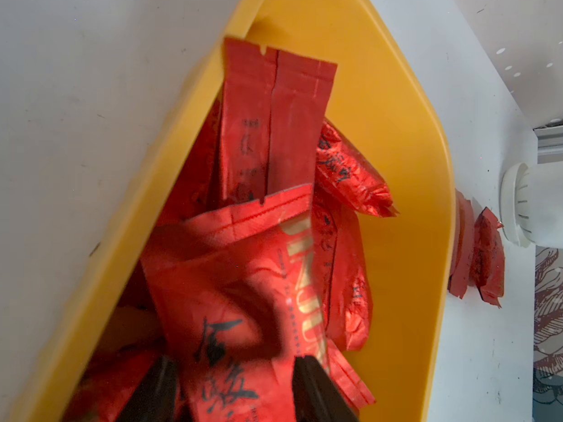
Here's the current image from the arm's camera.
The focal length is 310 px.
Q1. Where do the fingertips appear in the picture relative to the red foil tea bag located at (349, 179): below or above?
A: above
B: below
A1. B

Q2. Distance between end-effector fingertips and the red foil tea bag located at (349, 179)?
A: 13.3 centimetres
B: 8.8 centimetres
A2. B

